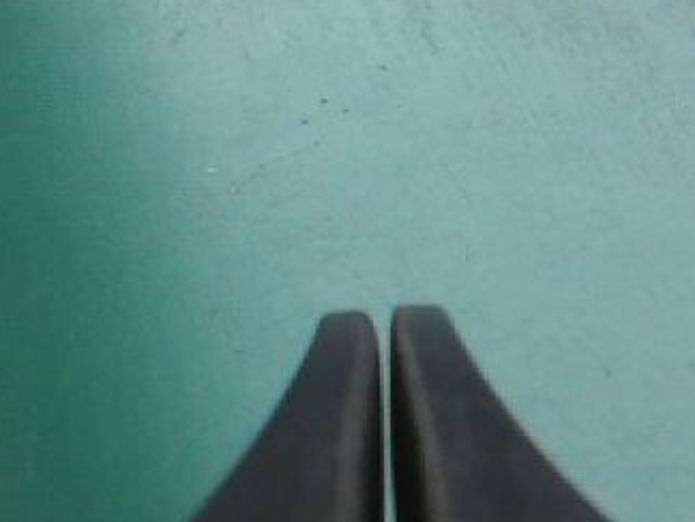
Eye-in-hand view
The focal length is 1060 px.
Where along the depth axis is the surface at (674, 222), counting from the camera? A rough figure will do.
=> 362 millimetres.
whether the surface at (629, 417) is farther from the viewer than the surface at (161, 129)
=> No.
Nearer to camera: the surface at (16, 482), or the surface at (101, 241)?
=> The surface at (16, 482).
